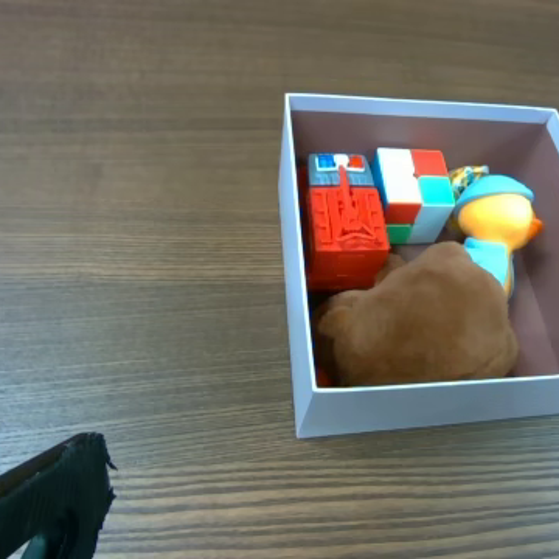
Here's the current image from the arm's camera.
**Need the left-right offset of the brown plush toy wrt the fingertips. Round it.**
right: 3 cm

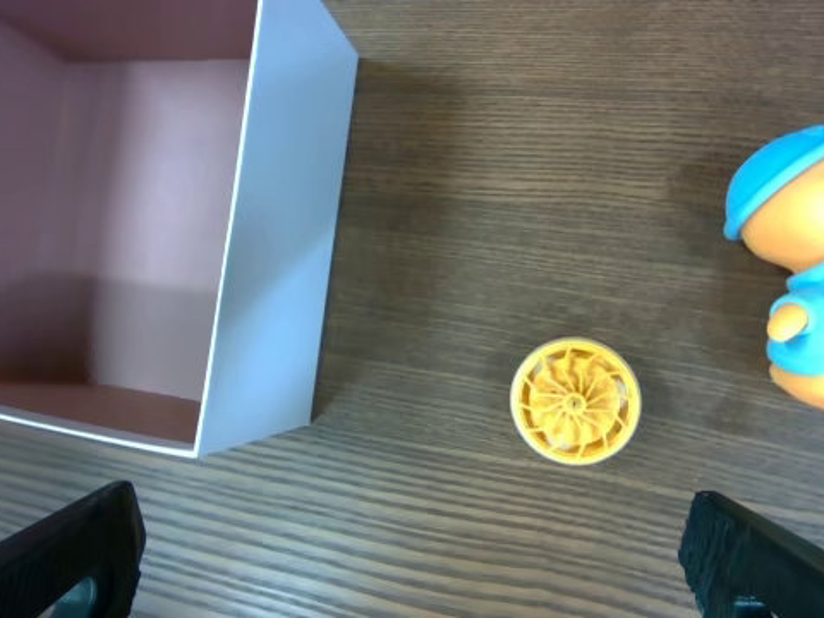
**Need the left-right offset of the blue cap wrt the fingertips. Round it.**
right: 14 cm

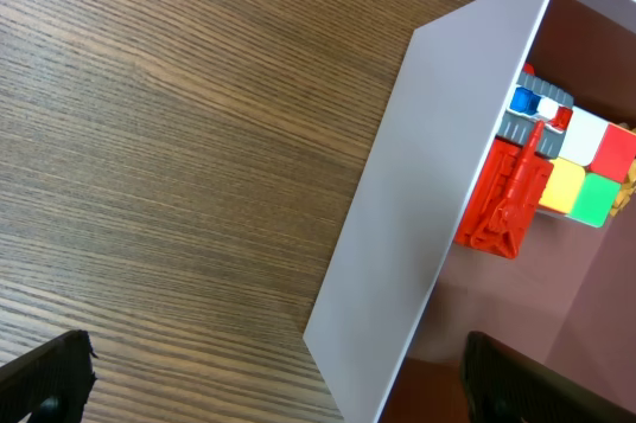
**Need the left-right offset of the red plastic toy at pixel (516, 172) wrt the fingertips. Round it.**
right: 10 cm

